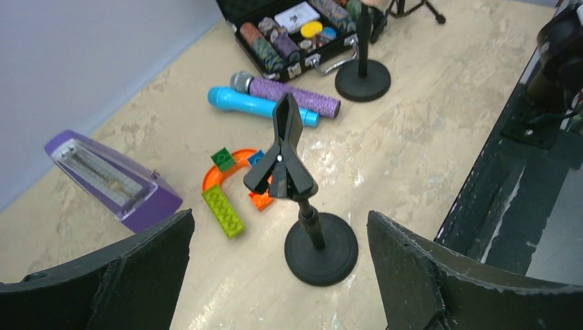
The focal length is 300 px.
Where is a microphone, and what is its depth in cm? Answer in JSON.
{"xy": [260, 87], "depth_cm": 58.7}
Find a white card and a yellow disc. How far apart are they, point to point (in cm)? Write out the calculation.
White card: at (300, 14), depth ≈ 70.3 cm
Yellow disc: at (312, 27), depth ≈ 67.2 cm
Offset across the image ≈ 5.4 cm
Depth offset = 70.3 - 67.2 = 3.1 cm
Distance = √(offset across the image² + depth offset²) = √(5.4² + 3.1²) = 6.2 cm
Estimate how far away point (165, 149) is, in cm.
59.9
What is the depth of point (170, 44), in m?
0.75
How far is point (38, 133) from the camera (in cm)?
61.2
